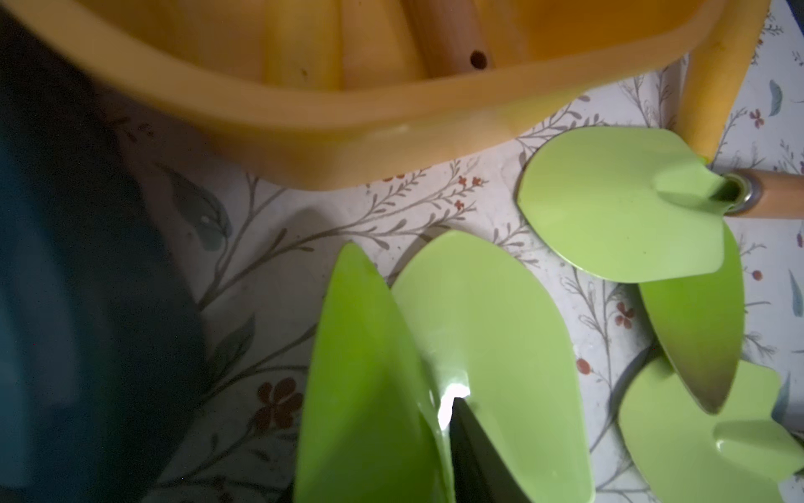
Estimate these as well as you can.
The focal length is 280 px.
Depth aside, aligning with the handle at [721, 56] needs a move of 15 cm right and 10 cm up.
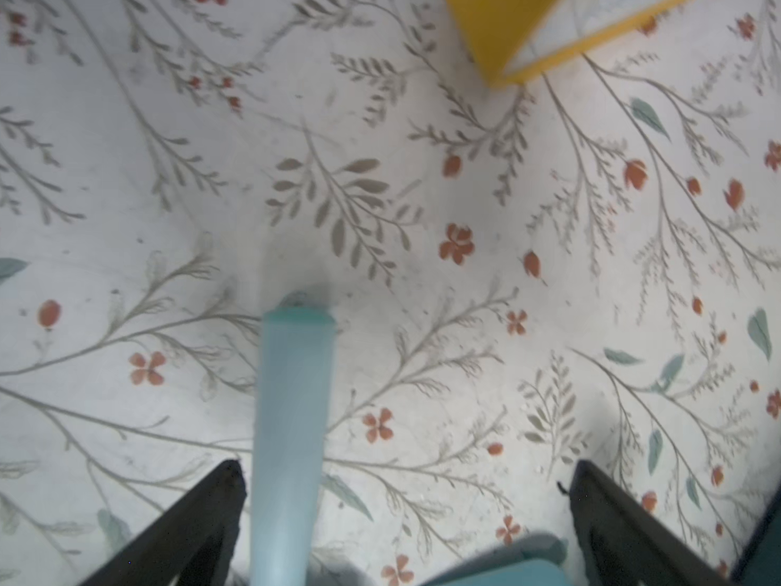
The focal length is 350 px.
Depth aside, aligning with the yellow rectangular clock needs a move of 4 cm right and 11 cm up.
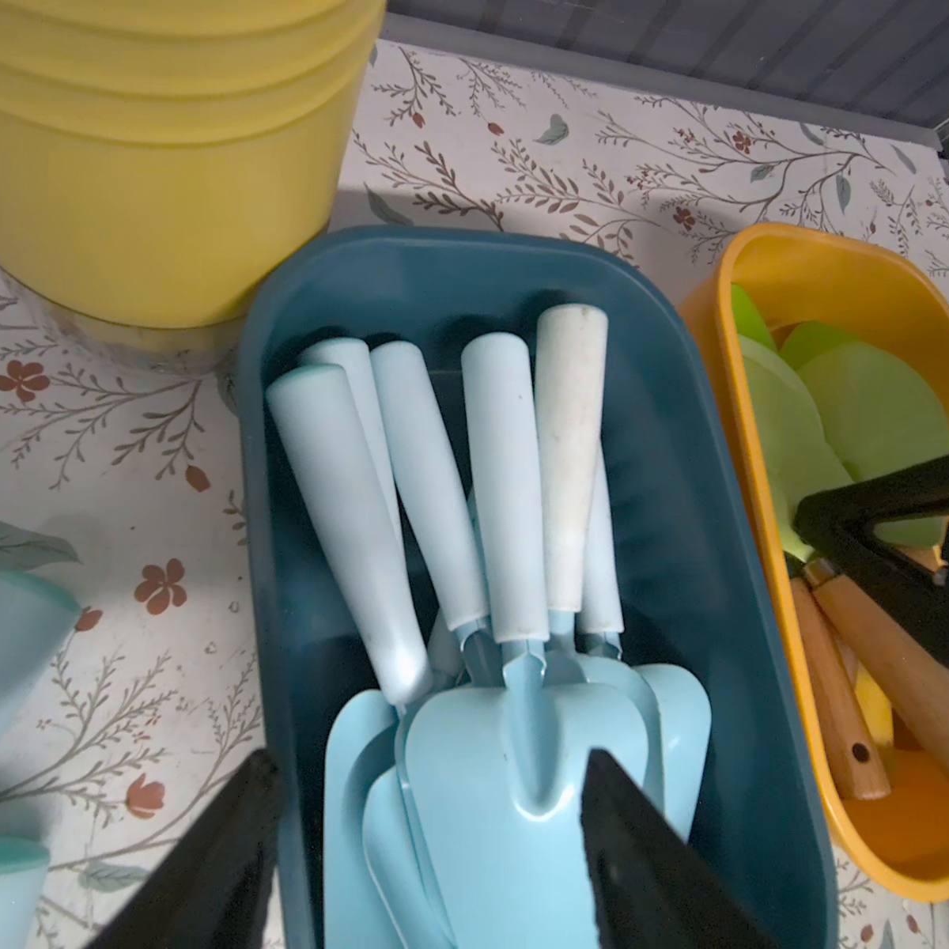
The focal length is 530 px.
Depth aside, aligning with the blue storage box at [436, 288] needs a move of 0 cm right and 6 cm up.
